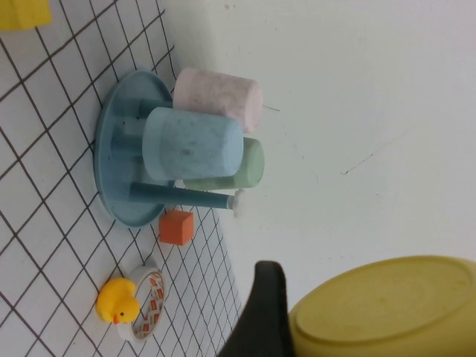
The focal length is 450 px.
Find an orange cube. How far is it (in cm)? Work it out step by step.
Position in the image: (175, 223)
Edges: (159, 227), (193, 227)
Apparent size = 193 − 159 = 34 px
True size ≈ 4.6 cm
Depth = focal length × true size / apparent size = 450 × 4.6 / 34 = 60.9 cm
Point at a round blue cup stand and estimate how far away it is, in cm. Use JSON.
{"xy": [134, 197], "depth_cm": 49.7}
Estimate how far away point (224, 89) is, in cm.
46.3
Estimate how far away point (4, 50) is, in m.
0.337
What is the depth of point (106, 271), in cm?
47.2
